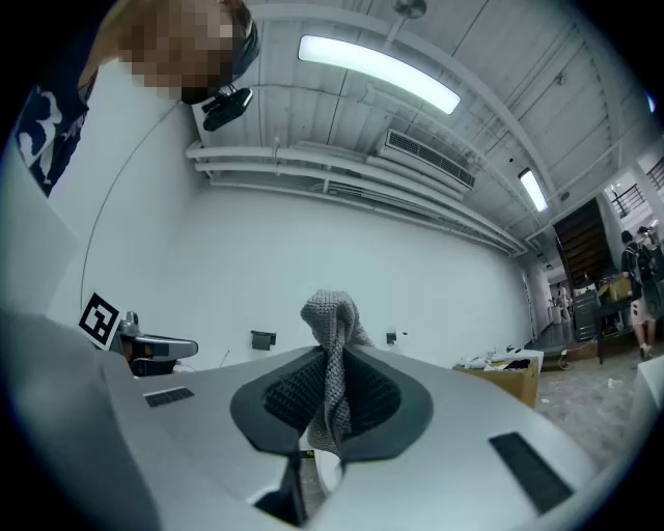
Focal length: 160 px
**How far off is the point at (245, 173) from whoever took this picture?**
1.63 m.

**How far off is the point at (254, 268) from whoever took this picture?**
1.34 m.

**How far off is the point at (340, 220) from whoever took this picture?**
1.75 m.

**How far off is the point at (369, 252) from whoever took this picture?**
1.69 m.

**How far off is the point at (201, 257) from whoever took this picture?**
1.24 m.

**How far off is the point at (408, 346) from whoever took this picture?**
1.40 m.

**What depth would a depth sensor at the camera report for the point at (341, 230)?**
1.71 m.

